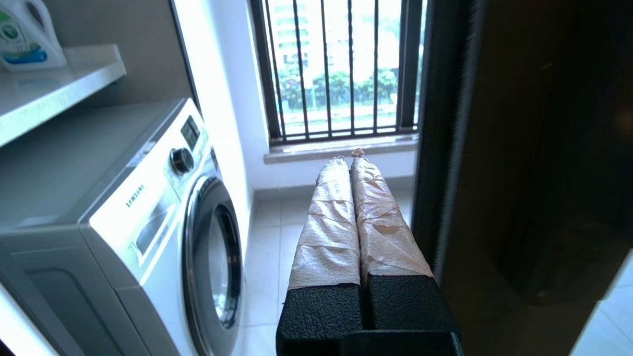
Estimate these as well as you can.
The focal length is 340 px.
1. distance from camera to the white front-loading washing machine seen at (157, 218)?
about 0.648 meters
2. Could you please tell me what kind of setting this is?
An indoor laundry area
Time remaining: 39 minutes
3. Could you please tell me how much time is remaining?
39 minutes
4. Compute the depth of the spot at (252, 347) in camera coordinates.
about 1.249 meters
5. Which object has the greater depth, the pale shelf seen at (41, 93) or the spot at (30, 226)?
the pale shelf seen at (41, 93)
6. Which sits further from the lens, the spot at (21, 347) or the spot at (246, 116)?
the spot at (246, 116)
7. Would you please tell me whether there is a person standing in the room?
No, there is no person standing in the room.
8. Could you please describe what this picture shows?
A gripper with two tape-wrapped fingers points toward a barred window in a small tiled room, with a white front-loading washing machine and a shelf on the left.
